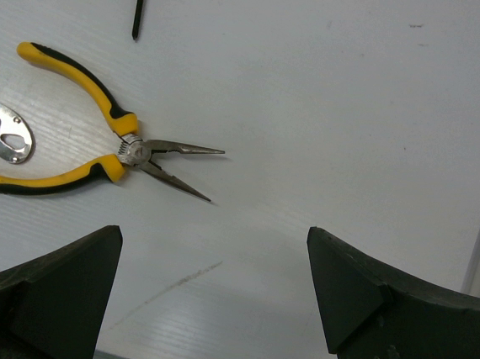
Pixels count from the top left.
Relative to my gripper, is the pliers on the left or the right?
A) right B) left
-> B) left
How far does the pliers lie from the point of view of this shot?
A) 14.7 inches B) 24.6 inches C) 8.7 inches
-> C) 8.7 inches
